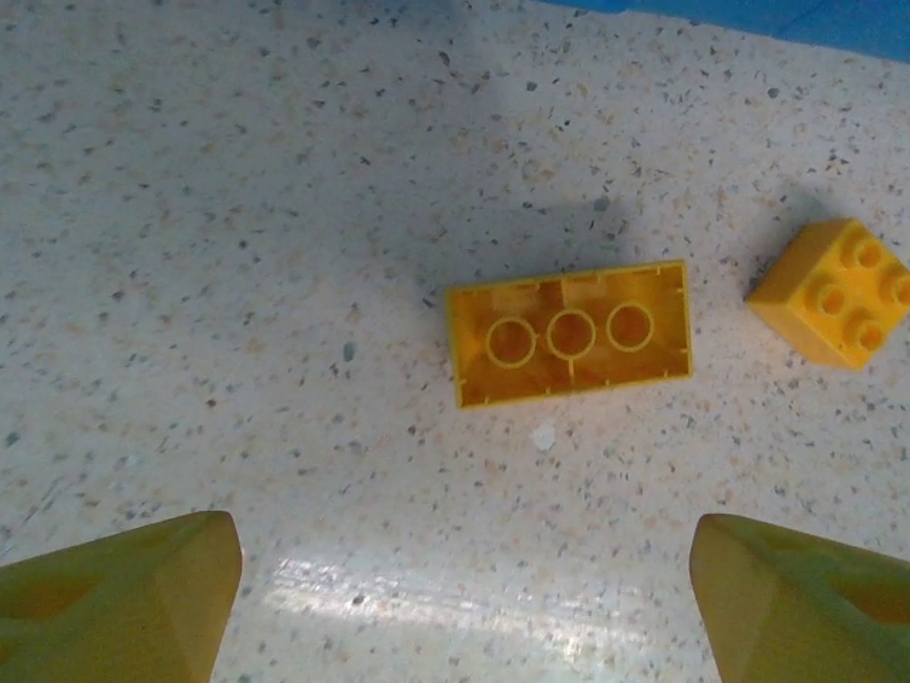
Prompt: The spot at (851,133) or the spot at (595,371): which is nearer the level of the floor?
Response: spot at (851,133)

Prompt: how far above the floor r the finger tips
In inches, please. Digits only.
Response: 2.8

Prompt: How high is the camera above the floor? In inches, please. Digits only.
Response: 6.3

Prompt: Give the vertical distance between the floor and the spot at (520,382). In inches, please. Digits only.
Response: 0.8

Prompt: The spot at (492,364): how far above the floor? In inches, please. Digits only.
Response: 0.8

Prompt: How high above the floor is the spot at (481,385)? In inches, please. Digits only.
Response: 0.8

